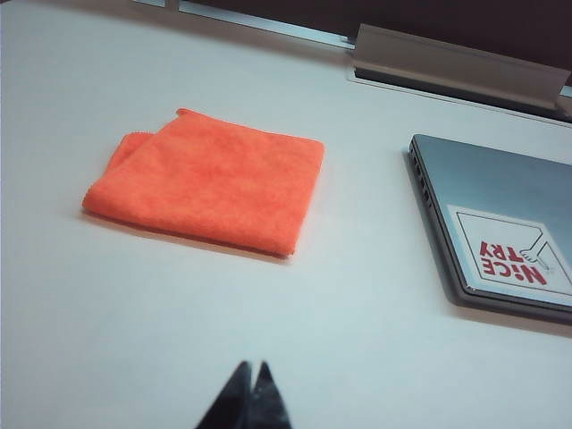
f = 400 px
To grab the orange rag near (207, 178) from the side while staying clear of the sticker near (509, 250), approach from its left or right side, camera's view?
Left.

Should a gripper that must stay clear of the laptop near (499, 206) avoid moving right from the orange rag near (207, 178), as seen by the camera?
Yes.

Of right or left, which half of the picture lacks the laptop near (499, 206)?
Left.

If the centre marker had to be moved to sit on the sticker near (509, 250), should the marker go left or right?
Right.

